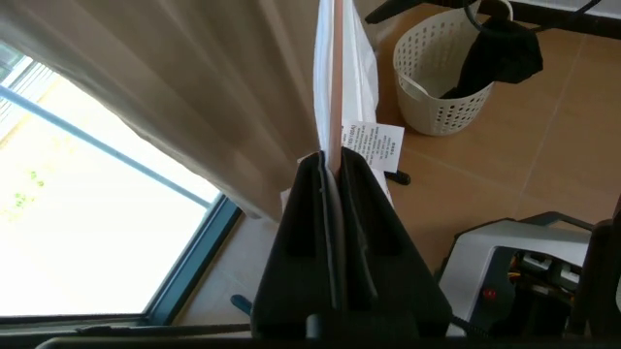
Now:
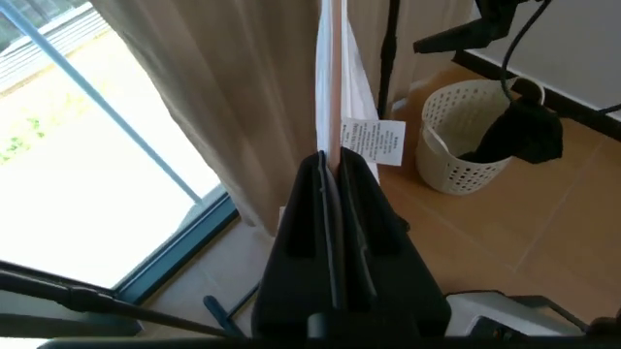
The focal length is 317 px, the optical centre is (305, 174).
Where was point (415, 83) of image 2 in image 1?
[382, 33]
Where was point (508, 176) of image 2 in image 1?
[496, 103]
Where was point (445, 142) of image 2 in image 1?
[424, 86]
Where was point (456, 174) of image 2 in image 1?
[442, 114]
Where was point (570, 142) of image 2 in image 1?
[548, 52]
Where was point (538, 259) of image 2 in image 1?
[541, 176]
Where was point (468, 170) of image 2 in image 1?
[452, 107]
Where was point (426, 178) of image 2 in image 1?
[415, 127]
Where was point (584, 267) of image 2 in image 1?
[588, 172]
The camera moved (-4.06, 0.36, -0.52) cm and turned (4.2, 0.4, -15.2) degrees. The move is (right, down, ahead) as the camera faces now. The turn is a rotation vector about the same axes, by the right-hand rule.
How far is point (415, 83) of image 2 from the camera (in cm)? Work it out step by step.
Match in image 1: (382, 33)
Lens distortion: small
With the camera's turn undone = (382, 33) rotated by (-4.2, -0.4, 15.2) degrees = (408, 84)
Shift in x = 408 − 415 = -7 px, too small to triangulate
Estimated depth ≈ 160.8 cm
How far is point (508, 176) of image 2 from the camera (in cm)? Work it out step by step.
Match in image 1: (496, 103)
Lens distortion: small
With the camera's turn undone = (496, 103) rotated by (-4.2, -0.4, 15.2) degrees = (500, 178)
Shift in x = 500 − 508 = -8 px, too small to triangulate
Estimated depth ≈ 135.1 cm
